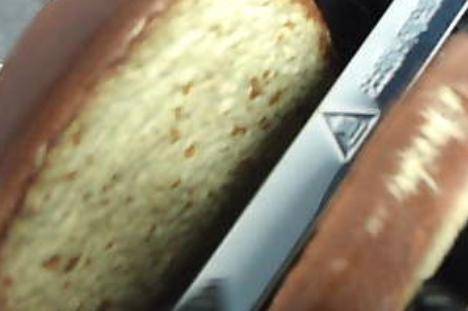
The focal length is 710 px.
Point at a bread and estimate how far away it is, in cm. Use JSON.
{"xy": [140, 109], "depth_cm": 14.3}
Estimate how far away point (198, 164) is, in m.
0.160
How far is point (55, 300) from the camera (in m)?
0.151
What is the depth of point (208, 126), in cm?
15.7
